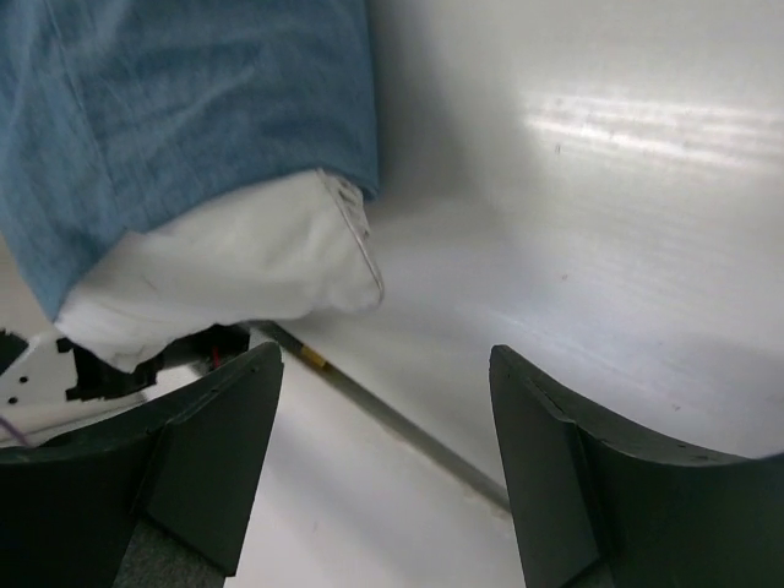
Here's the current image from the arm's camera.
<question>What is the depth value of the blue cloth seen at column 145, row 109? Give it in cm.</question>
<answer>21.0 cm</answer>
<question>does the tool need to go right to center on the blue cloth seen at column 145, row 109
True or false?</question>
<answer>false</answer>
